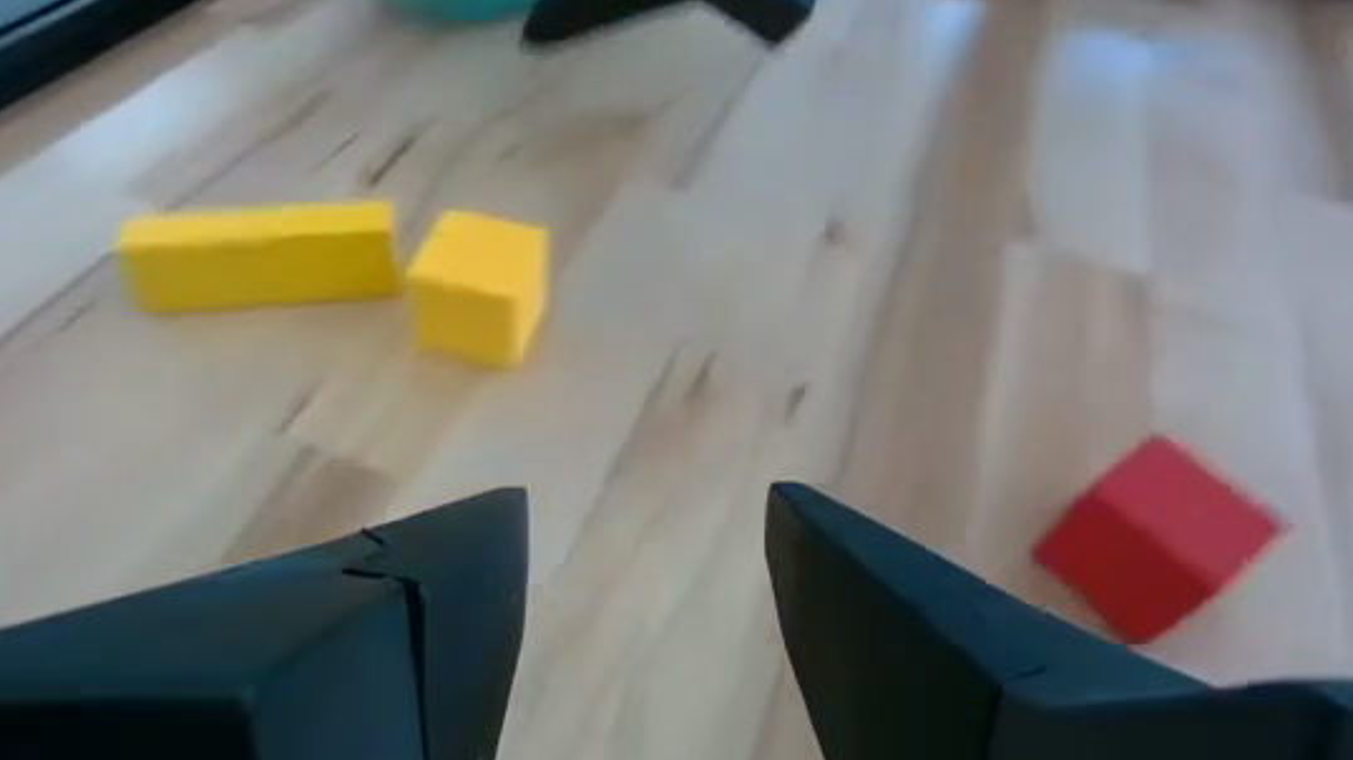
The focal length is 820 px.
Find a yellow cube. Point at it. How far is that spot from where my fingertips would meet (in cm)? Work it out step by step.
Where the fingertips would meet: at (647, 523), depth: about 11.0 cm
Yellow cube: at (481, 285), depth: about 21.0 cm
Ahead = object depth - fingertip depth = 21.0 - 11.0 = 10.0 cm
Right of the fingertips: about -3.3 cm
Down from the fingertips: about -4.4 cm
Distance = sqrt(ahead^2 + right^2 + down^2) = sqrt(10.0^2 + (-3.3)^2 + (-4.4)^2) = 11.4 cm
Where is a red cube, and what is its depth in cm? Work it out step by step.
Location: (1150, 532)
Edges: (1090, 612), (1215, 474)
Size in the image = sqrt((1215 - 1090)^2 + (612 - 474)^2) = 186 px
Real size: about 4.1 cm
Depth = focal length * real size / size in the image = 820 * 4.1 / 186 = 18.1 cm
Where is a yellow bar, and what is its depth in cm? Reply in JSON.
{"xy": [257, 252], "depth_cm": 23.0}
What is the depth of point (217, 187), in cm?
28.0
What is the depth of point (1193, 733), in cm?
4.1
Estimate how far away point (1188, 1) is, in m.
0.413
